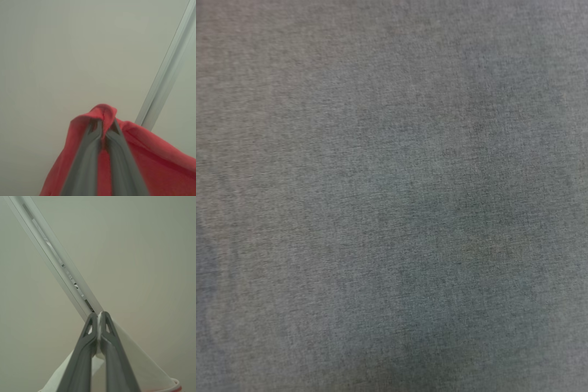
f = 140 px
the surface at (97, 36) further than 66 centimetres from cam
no
From the camera, how far is the surface at (25, 127)? Spell it out.
thirty-one centimetres
Distance of the surface at (75, 88) from the lens? Spell it out.
thirty-two centimetres
Tell me the distance between the camera and the surface at (143, 76). Spell it out.
thirty-five centimetres
How far away does the surface at (109, 55) sit from the point where this was shot? Spell it out.
thirty-two centimetres
Along the viewing direction, how far away is the surface at (43, 150)? Spell it out.
thirty-four centimetres
The surface at (53, 54): more than 20 centimetres from the lens or not?
yes
